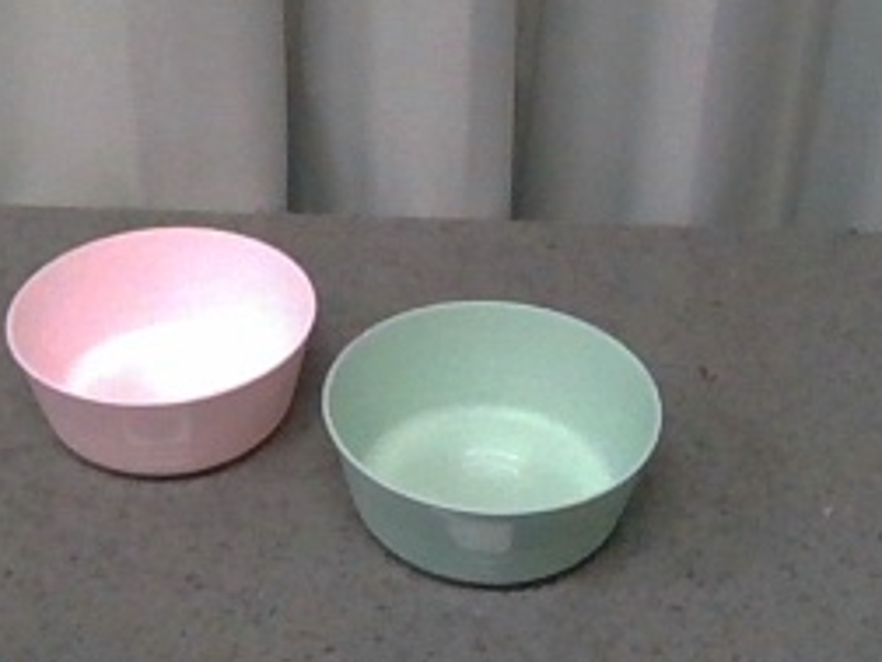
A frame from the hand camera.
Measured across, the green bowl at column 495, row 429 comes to 11.5 cm.
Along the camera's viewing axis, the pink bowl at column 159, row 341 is 59.9 cm out.
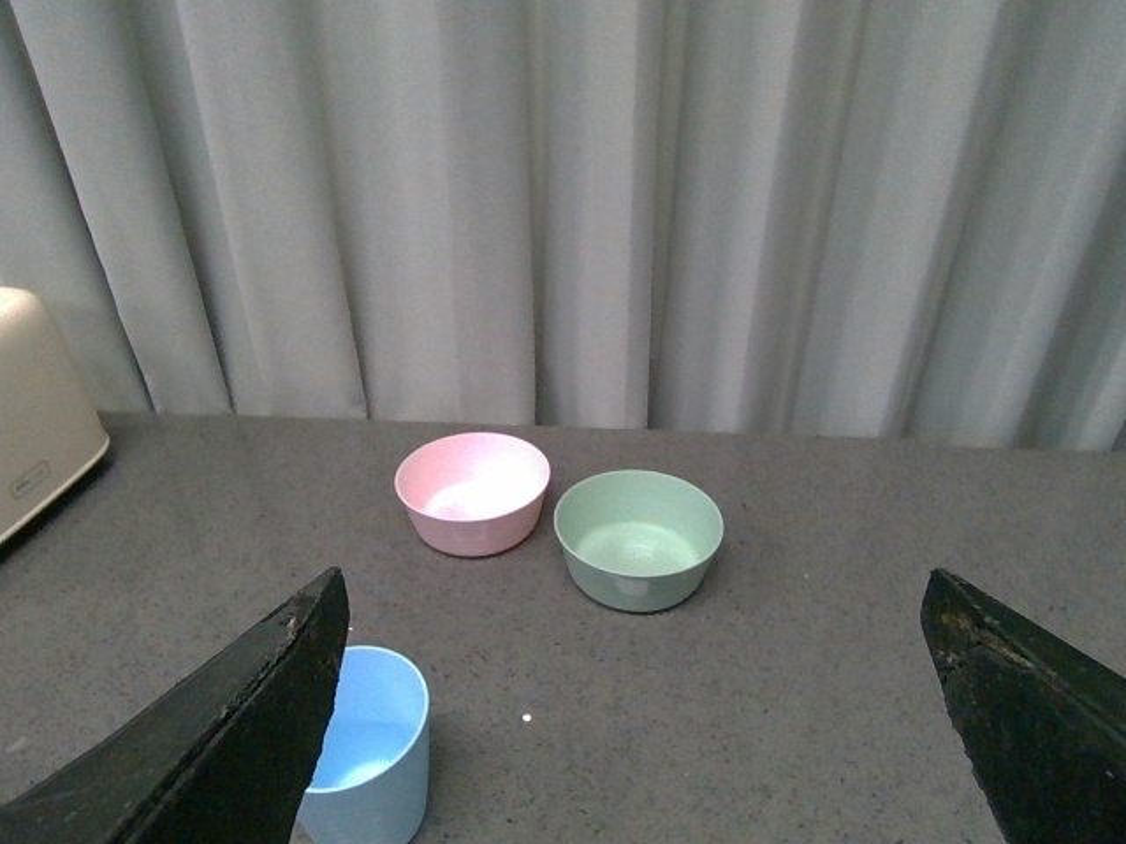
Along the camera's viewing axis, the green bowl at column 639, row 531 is 54.5 cm out.
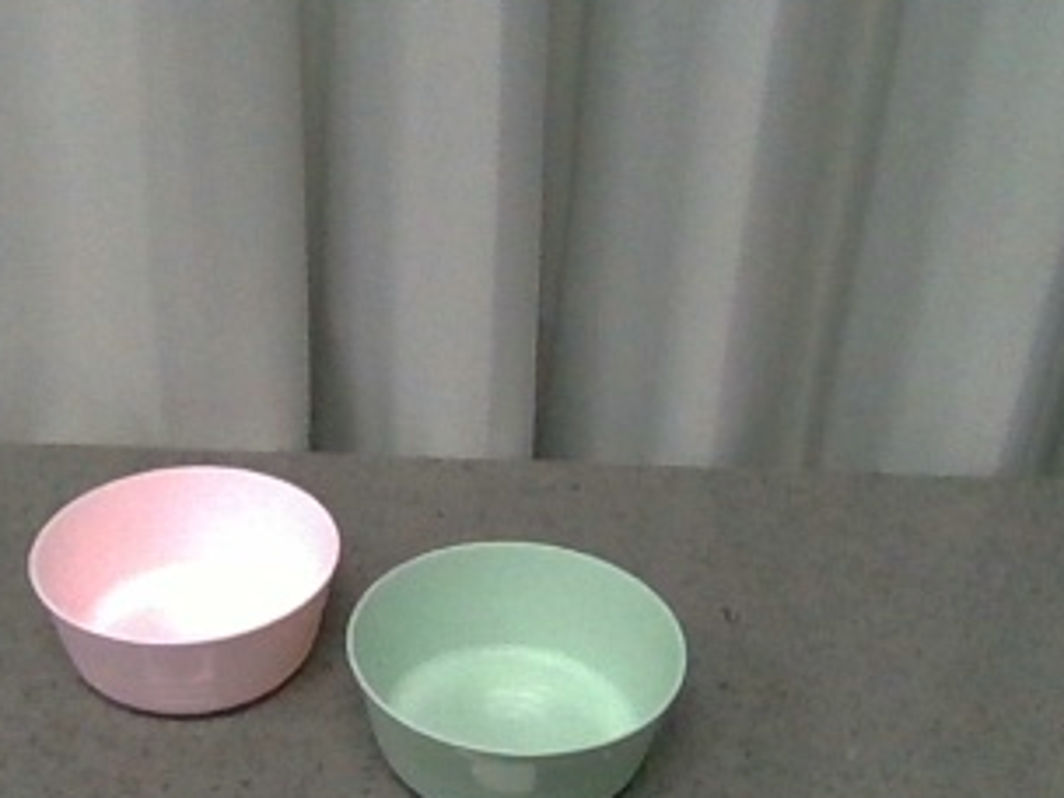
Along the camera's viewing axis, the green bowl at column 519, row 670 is 54.4 cm out.
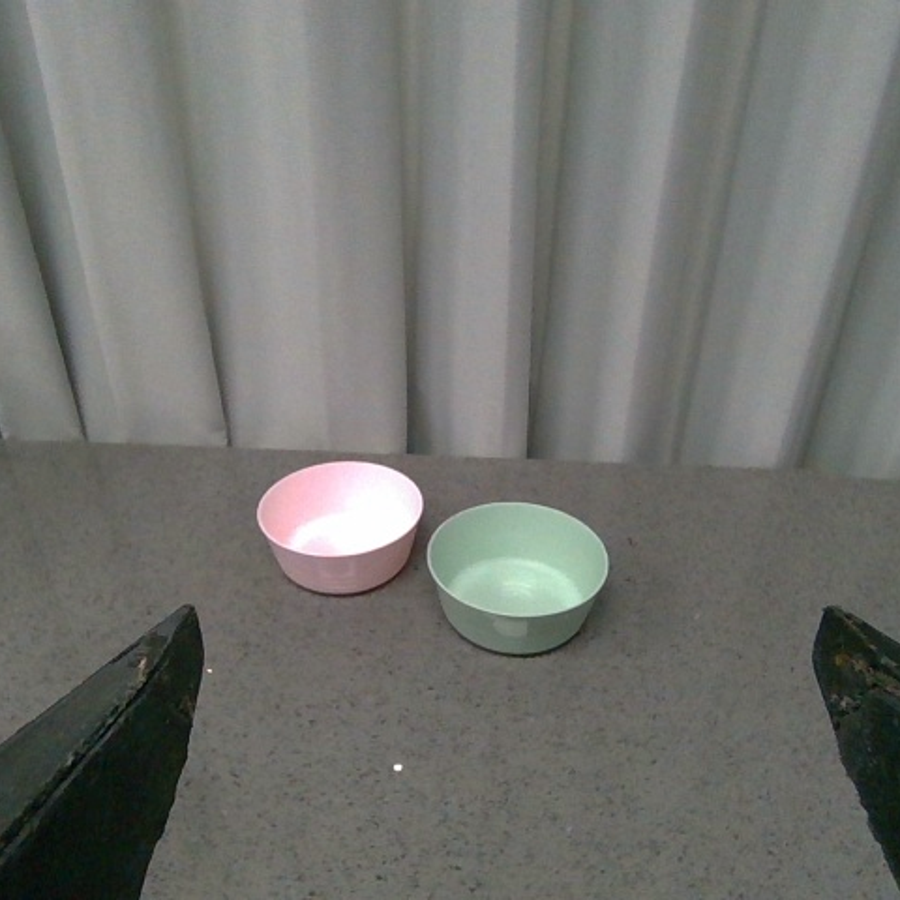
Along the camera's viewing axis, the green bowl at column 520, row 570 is 54.3 cm out.
